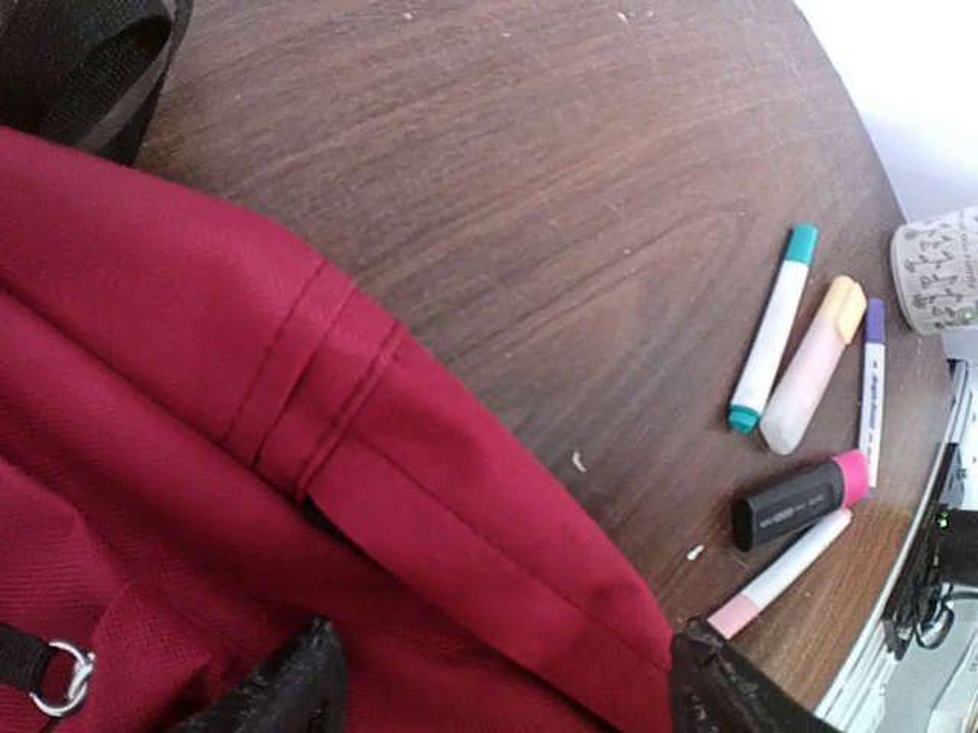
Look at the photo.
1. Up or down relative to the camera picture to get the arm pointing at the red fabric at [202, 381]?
Move the hand up.
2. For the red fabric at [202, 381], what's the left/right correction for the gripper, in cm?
Just about 5.6 centimetres to the left.
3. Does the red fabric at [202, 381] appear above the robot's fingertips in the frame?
Yes.
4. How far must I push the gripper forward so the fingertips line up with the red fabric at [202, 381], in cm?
Still 1.3 centimetres.
